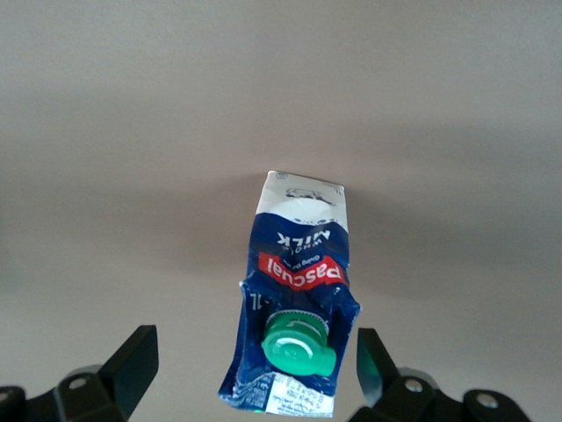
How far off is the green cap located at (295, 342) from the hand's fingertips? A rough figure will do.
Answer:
2 centimeters
